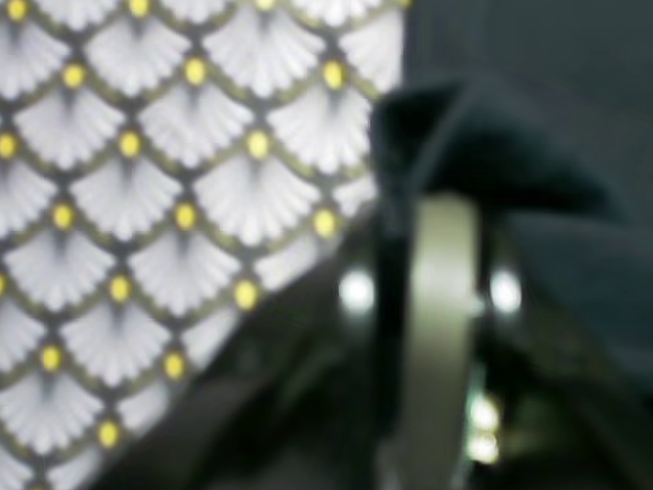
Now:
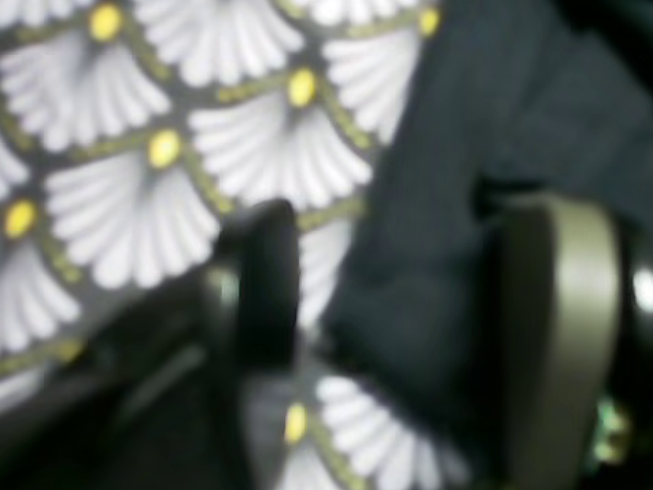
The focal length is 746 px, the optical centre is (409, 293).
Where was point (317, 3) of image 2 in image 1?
[326, 11]
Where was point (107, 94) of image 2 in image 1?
[212, 119]
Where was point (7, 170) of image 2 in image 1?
[168, 187]
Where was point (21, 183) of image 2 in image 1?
[178, 193]
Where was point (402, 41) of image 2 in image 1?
[391, 20]
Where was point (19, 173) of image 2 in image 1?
[175, 187]
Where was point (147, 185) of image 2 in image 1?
[255, 172]
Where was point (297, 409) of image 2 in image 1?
hidden
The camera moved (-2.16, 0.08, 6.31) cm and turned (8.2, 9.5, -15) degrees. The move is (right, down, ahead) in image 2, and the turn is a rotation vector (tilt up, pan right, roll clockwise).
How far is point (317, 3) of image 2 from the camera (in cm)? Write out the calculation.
Match in image 1: (326, 11)
Lens distortion: small
With the camera's turn undone = (326, 11) rotated by (-8.2, -9.5, 15) degrees = (267, 94)
Parallax in y = 94 - 3 = 91 px
Pixels from centre = 94 - 293 = -199 px
Depth = (focal length * move down - pixels from centre * move ahead) / parallax = (746 * 0.08 - (-199) * 6.31) / 91 = (59.68 - (-1255.69)) / 91 = 1315.37 / 91 = 14.5 cm
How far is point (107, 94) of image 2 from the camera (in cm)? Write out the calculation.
Match in image 1: (212, 119)
Lens distortion: small
With the camera's turn undone = (212, 119) rotated by (-8.2, -9.5, 15) degrees = (122, 159)
Parallax in y = 159 - 94 = 65 px
Pixels from centre = 159 - 293 = -134 px
Depth = (focal length * move down - pixels from centre * move ahead) / parallax = (746 * 0.08 - (-134) * 6.31) / 65 = (59.68 - (-845.54)) / 65 = 905.22 / 65 = 13.9 cm
